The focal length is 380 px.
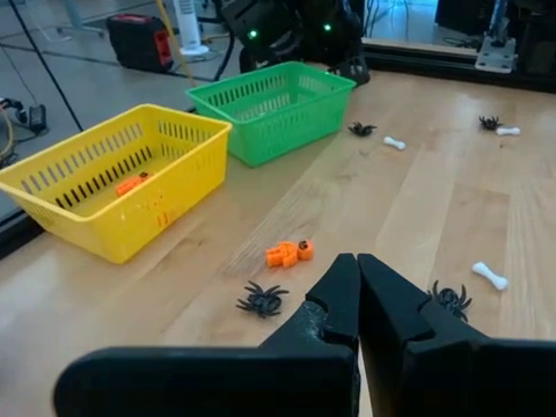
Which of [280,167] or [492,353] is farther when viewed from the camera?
[280,167]

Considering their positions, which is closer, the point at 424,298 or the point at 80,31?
the point at 424,298

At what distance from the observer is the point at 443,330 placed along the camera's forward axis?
5.9cm

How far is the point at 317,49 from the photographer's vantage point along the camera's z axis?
507 millimetres

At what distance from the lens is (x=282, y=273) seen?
26.7cm

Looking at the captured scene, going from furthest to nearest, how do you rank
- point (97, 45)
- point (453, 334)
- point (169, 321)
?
1. point (97, 45)
2. point (169, 321)
3. point (453, 334)

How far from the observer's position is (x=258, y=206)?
332mm

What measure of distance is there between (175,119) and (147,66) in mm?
3054

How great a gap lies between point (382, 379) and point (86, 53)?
4223 mm

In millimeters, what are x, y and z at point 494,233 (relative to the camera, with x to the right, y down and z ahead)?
(170, 20, 279)

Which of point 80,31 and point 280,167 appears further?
point 80,31

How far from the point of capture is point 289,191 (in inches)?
13.61

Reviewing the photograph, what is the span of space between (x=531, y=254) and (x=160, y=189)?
0.28 metres

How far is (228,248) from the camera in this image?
29.3 centimetres

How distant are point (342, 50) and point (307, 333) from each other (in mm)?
512

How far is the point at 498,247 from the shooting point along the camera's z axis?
26.8 cm

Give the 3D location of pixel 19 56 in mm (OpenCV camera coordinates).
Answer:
(-2312, -1368, 3614)

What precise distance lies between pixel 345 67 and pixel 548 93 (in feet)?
0.93

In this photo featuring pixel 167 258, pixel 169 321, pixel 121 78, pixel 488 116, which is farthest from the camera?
pixel 121 78

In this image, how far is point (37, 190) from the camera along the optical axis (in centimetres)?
31.8

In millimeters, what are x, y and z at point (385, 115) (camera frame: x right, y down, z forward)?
(134, -116, 460)

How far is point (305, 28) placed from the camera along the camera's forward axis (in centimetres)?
48.4

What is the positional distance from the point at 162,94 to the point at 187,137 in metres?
2.56
